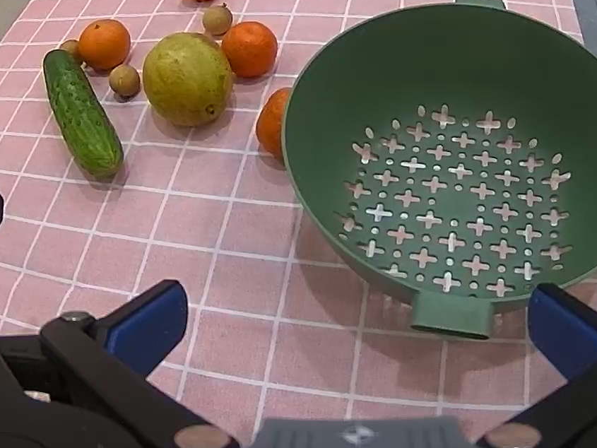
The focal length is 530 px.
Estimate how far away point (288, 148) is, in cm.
26.4
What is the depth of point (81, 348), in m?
0.076
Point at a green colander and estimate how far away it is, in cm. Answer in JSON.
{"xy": [463, 152], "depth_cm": 35.6}
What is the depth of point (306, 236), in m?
0.322
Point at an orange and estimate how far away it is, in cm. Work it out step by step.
Position in the image: (247, 43)
Endpoints: (237, 23), (265, 73)
Apparent span = √((265 − 237)² + (73 − 23)²) = 57 px
Actual span ≈ 4.5 cm
Depth = focal length × actual span / apparent span = 530 × 4.5 / 57 = 41.8 cm
